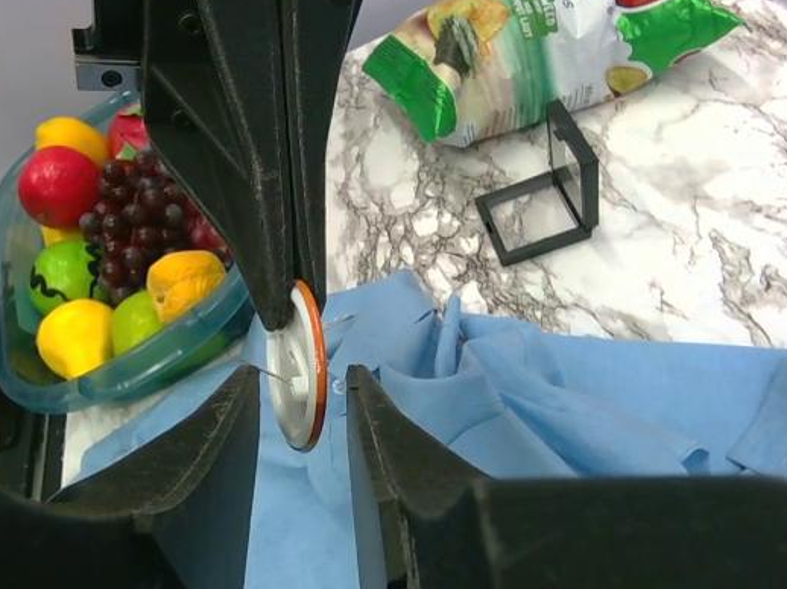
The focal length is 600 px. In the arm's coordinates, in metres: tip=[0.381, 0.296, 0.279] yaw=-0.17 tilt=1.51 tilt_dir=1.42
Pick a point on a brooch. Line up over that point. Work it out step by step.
Brooch: pixel (300, 366)
Where the gripper would land: (301, 379)
Error right in the image ≈ 0.002 m
Error up in the image ≈ -0.001 m
Image right, in the arm's axes = (cos(yaw), sin(yaw)) = (cos(-0.17), sin(-0.17)) = (0.986, -0.169)
Image up, in the arm's axes = (-sin(yaw), cos(yaw)) = (0.169, 0.986)
Move = error right · image right + error up · image up = 0.002 · (0.986, -0.169) + (-0.001) · (0.169, 0.986) = (0.002, -0.001) m
New position = tip + move = (0.381, 0.296) + (0.002, -0.001) = (0.383, 0.295) m
Distance to move = √(0.002² + (-0.001)²) = 0.002 m
Lined up already (within 0.02 m)? 0.002 < 0.02, so yes
